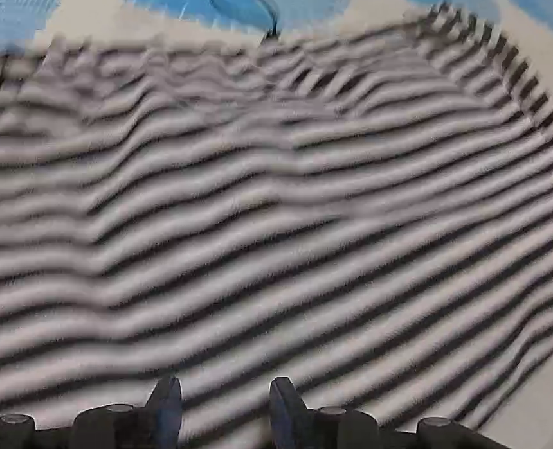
(1) Distance of point <213, 193> from the lens in cm? Format: JSON
Solution: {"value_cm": 19.8}
(2) Tell me if point <379, 272> is farther away than point <207, 404>. Format: JSON
Solution: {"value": true}
(3) Check whether the distance from the camera to point <173, 348> exceeds 13 centimeters. Format: JSON
Solution: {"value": true}
(4) What distance separates point <254, 424> from point <207, 404> in cm? Format: JSON
Solution: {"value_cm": 1.8}
